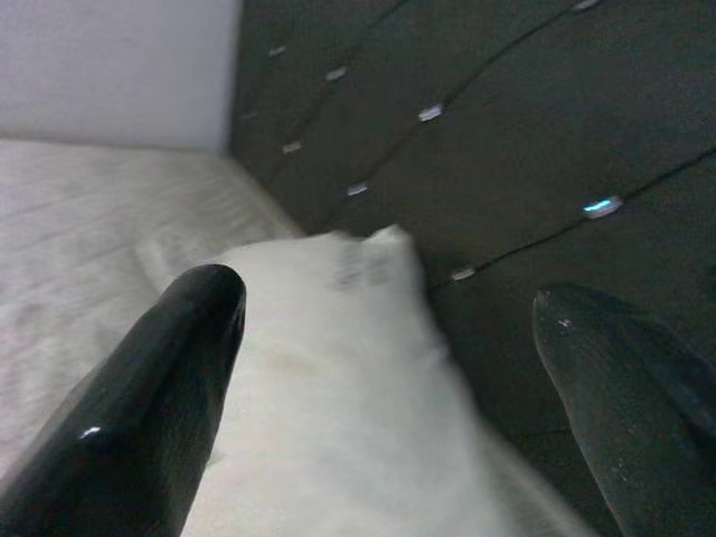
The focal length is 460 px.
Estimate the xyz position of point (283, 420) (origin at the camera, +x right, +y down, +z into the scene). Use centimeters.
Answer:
(-6.4, 12.3, 36.7)

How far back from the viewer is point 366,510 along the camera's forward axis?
0.321 meters

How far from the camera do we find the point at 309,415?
372 mm

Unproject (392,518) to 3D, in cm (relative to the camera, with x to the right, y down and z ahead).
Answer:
(2.0, 17.7, 32.0)

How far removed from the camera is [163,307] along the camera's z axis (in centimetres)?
7.7

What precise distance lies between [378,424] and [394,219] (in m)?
0.420

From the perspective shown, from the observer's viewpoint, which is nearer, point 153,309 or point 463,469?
point 153,309

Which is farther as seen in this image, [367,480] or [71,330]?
[71,330]

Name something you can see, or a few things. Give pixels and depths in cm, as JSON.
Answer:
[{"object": "pillow", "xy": [337, 392], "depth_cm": 39.5}]

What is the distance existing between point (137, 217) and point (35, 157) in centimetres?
33.3

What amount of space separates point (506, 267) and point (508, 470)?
0.254m

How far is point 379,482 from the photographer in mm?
338

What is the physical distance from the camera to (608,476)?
7.6cm

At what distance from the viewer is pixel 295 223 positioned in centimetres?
99.4

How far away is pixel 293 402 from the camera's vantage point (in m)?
0.380

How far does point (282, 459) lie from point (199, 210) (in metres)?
0.747

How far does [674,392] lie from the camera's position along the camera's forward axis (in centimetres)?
6.1
